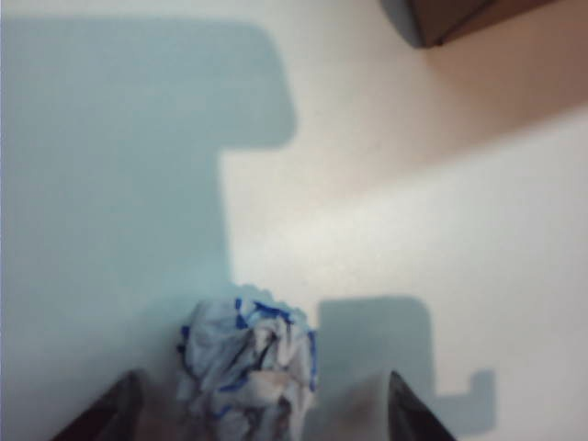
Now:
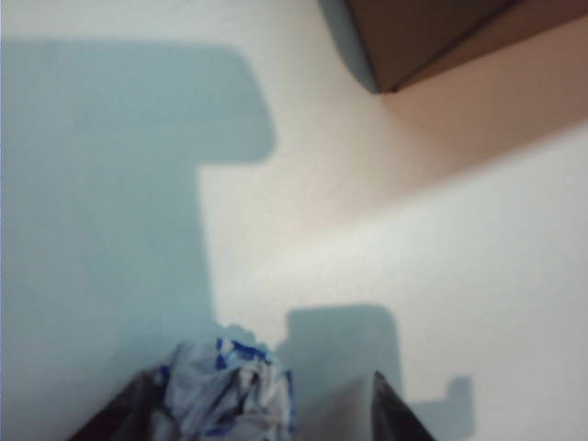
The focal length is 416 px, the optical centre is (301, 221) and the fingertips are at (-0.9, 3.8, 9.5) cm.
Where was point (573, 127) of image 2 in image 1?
out of view
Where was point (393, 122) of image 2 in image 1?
[436, 80]
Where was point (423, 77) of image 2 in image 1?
[468, 31]
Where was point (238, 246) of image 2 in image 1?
[259, 215]
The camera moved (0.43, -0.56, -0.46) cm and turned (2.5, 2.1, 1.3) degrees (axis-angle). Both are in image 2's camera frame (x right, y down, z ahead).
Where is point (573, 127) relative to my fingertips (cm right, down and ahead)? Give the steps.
Same point in image 1: out of view, so can't triangulate
Depth ≈ 12.0 cm
Right of the camera = (x - centre x) * depth / focal length = (573 - 301) * 12.0 / 416 = 7.8 cm
Down from the camera = (y - centre y) * depth / focal length = (127 - 221) * 12.0 / 416 = -2.7 cm
From the fingertips = (right, down, depth) - fingertips = (7.8, -2.7, 12.0) - (-0.9, 3.8, 9.5) = (8.7, -6.5, 2.5) cm
Between the fingers? no
